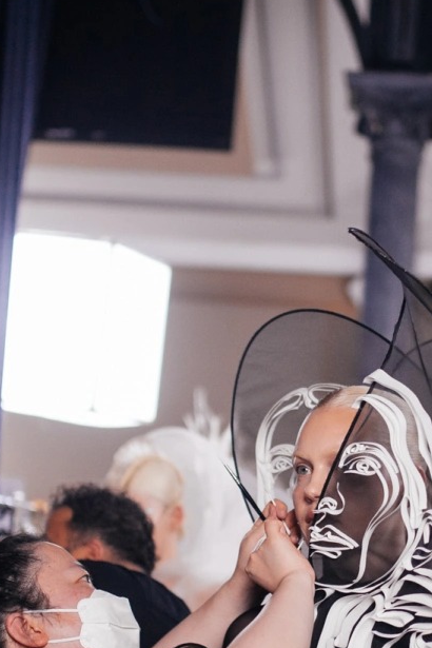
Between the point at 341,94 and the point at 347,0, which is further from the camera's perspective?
the point at 341,94

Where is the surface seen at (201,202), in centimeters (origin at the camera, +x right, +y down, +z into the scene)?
(-7, -62, 680)

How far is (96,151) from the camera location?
6.87 meters

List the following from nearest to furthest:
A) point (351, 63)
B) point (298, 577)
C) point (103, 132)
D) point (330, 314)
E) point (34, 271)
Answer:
point (298, 577) → point (330, 314) → point (34, 271) → point (103, 132) → point (351, 63)

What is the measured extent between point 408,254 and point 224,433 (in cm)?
99

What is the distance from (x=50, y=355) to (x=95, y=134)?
1.02 meters

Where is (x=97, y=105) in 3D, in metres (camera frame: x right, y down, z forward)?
(-0.36, -0.67, 4.19)

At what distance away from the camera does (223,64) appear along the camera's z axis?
4.15 m

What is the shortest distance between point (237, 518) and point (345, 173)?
3.35m

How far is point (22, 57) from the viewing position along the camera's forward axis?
354cm

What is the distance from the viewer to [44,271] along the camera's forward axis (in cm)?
347

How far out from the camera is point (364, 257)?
6048 mm

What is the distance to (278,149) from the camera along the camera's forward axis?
656 centimetres

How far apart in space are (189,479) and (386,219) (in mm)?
1469

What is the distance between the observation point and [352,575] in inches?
54.8

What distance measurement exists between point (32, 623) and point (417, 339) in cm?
57

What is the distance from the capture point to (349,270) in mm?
6650

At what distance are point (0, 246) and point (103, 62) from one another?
108 cm

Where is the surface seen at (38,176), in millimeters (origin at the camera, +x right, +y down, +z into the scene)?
(-909, -749, 6893)

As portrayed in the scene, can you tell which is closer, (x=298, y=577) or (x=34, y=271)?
(x=298, y=577)

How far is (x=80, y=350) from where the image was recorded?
3.42m

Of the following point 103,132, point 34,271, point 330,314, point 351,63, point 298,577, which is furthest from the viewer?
point 351,63
